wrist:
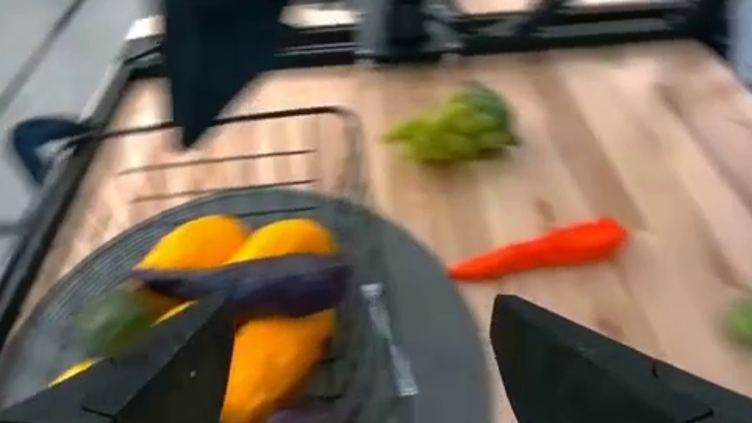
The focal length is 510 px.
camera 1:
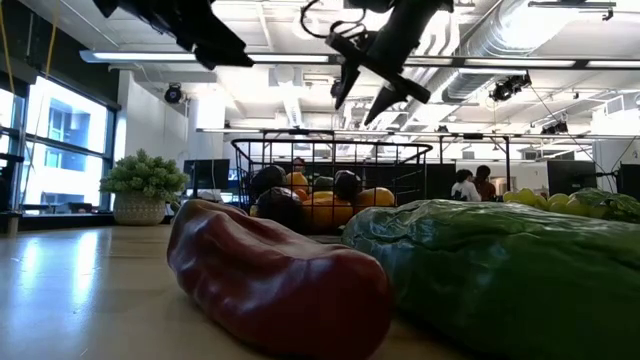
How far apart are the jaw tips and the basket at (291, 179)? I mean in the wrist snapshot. 405 millimeters
